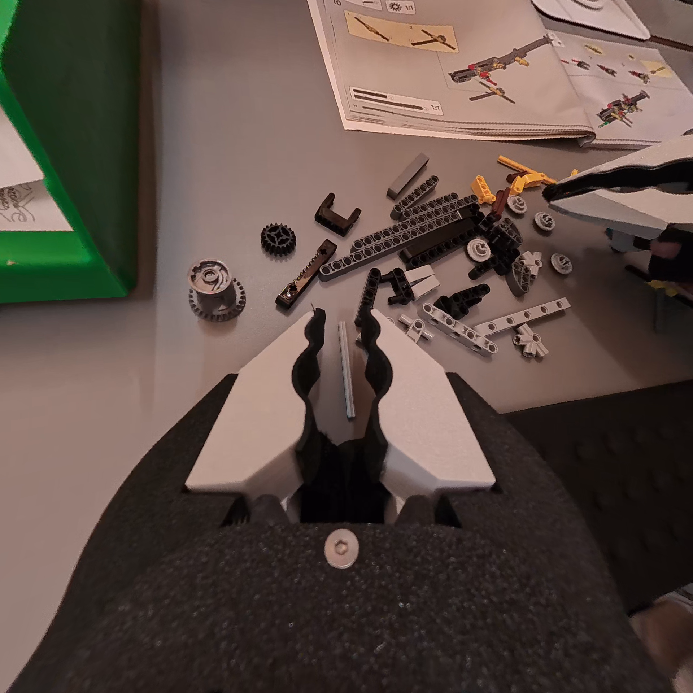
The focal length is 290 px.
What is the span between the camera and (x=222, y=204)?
183mm

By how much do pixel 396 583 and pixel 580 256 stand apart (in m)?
0.295

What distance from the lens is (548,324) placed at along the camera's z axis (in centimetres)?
21.1

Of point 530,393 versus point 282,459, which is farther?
point 530,393

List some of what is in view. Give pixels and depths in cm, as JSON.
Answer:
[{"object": "thin grey axle", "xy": [345, 369], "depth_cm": 16.1}, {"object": "toothed rack", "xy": [307, 274], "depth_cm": 17.1}, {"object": "green box", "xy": [75, 149], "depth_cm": 9.4}, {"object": "larger black gear", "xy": [278, 240], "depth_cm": 17.5}, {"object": "grey differential", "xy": [216, 288], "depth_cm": 14.2}]

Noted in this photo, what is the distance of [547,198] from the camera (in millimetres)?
208

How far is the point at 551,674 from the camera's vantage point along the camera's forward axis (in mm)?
38

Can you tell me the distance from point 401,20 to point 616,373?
1.283 ft

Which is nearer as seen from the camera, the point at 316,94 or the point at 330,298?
the point at 330,298

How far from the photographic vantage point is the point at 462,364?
184mm

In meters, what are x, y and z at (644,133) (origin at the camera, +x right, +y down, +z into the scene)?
(0.342, -0.245, 0.333)

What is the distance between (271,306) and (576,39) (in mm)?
543

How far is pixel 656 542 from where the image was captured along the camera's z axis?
0.149m

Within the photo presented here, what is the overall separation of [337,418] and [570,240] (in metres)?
0.251

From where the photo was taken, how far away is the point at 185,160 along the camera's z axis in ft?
0.616

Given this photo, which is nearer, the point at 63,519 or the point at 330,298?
the point at 63,519

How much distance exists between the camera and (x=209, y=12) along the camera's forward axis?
239mm

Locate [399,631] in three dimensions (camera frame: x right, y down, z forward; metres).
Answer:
(0.007, 0.040, 0.041)
